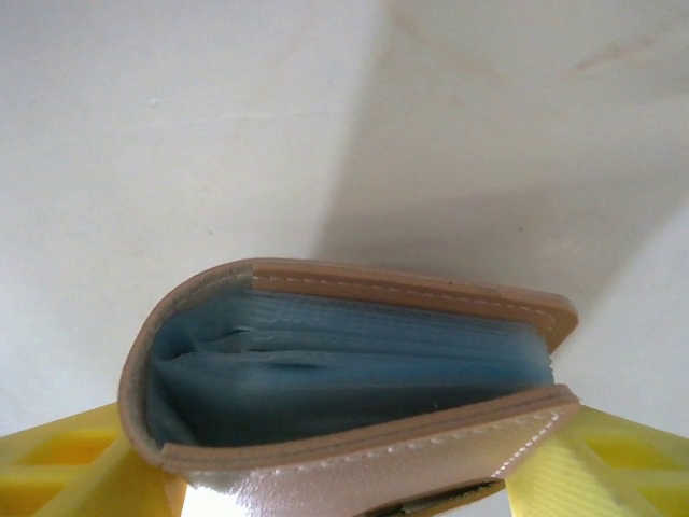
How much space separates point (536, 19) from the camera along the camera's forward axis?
85mm

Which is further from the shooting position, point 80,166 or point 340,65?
point 80,166

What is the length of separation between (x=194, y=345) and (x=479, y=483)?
6.0 centimetres

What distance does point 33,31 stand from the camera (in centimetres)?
10.3

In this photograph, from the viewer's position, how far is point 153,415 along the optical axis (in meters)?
0.067

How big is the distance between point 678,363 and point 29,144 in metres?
0.189

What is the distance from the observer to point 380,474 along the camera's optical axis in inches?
2.57

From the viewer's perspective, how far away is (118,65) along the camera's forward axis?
0.340ft

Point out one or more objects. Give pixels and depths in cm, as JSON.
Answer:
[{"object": "card holder", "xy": [355, 377], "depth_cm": 7.0}]

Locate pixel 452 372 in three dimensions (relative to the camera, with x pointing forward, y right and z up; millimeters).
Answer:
(72, 19, -19)

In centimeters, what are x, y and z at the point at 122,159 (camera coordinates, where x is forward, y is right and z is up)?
(11.5, -6.0, 2.7)

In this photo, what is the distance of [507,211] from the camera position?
0.103m

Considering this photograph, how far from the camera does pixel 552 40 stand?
0.086m

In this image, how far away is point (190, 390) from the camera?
0.228 ft

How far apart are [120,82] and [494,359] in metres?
0.108

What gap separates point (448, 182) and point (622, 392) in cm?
8.1

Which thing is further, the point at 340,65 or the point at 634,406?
the point at 634,406
